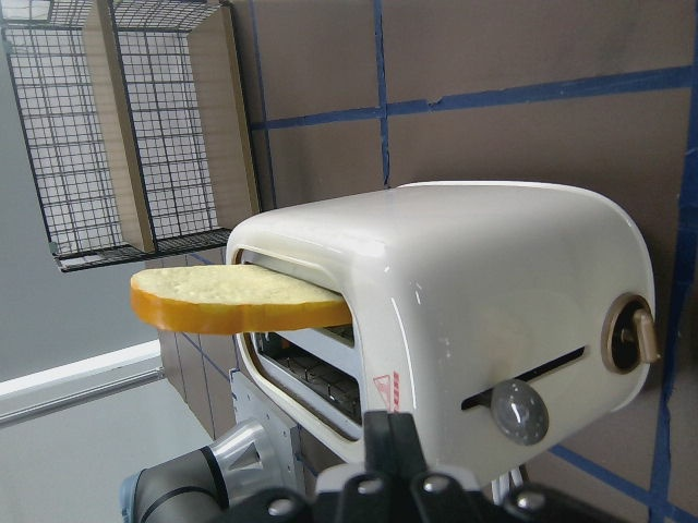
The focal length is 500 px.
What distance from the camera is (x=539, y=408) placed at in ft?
0.578

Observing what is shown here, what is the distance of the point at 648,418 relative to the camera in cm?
28.8

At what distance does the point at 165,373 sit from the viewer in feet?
5.286

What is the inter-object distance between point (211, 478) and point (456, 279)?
0.687m

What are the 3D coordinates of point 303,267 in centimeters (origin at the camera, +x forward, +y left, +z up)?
(25.9, 2.7, -0.5)

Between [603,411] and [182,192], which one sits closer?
[603,411]

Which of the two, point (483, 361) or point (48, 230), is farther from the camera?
point (48, 230)

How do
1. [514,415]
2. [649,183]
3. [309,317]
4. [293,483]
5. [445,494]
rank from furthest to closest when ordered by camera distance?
[293,483]
[649,183]
[309,317]
[514,415]
[445,494]

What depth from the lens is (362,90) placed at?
1.475 feet

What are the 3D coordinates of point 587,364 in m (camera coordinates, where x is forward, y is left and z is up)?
(0.228, -0.105, -0.048)

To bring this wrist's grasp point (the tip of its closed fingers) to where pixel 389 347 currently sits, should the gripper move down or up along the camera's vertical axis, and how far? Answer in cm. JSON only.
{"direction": "up", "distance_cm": 2.5}

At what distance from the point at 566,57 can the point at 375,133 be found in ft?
0.627

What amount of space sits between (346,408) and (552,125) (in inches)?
8.00

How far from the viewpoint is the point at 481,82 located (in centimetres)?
33.9

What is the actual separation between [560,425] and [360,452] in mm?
93

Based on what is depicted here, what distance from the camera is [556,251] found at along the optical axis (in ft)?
0.740

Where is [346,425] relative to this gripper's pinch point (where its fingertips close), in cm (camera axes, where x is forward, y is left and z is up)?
(9.7, 1.5, -2.5)

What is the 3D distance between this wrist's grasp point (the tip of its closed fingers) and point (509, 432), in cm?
5.1

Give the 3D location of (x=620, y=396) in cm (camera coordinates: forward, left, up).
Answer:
(25.3, -13.3, -7.0)

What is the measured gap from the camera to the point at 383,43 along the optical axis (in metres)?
0.414

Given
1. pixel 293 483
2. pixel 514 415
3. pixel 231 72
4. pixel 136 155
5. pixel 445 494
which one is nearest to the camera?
pixel 445 494

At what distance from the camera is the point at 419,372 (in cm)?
19.0

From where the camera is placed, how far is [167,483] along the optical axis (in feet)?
2.365

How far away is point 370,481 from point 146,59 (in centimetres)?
76.6

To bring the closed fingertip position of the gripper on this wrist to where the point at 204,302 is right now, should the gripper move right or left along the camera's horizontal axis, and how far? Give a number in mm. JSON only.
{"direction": "left", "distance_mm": 77}

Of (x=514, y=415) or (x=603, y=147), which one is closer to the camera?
(x=514, y=415)

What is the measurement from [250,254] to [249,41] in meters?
0.401
